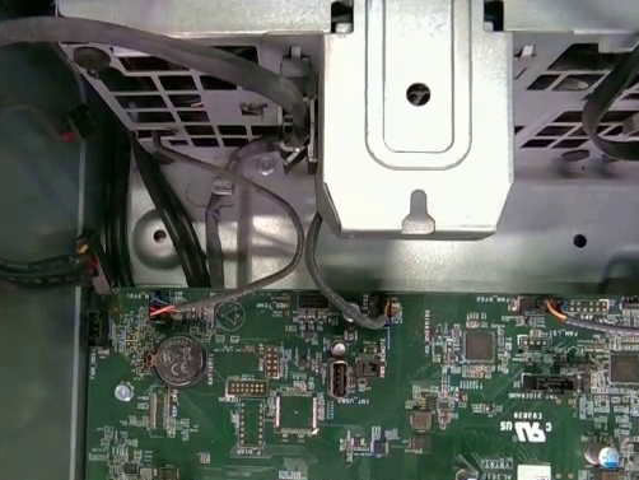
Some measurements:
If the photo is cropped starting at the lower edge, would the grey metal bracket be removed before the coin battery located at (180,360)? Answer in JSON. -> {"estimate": "no"}
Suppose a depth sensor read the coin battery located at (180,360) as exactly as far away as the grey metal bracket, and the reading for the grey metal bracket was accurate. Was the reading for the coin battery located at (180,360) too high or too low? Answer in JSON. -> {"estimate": "too low"}
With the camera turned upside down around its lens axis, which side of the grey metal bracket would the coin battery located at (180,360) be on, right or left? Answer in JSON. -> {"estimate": "right"}
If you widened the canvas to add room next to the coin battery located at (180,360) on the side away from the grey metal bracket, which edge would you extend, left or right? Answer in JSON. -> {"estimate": "left"}
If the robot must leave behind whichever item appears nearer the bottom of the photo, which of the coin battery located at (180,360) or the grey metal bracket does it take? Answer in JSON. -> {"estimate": "the grey metal bracket"}
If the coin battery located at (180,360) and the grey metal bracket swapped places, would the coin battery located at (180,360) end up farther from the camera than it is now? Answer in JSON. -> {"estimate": "no"}
